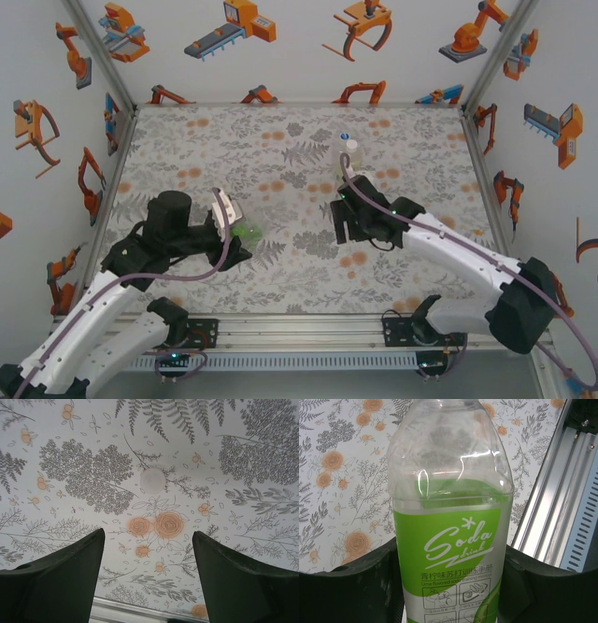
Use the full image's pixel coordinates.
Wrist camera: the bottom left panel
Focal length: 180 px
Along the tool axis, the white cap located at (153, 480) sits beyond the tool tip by 10.0 cm.
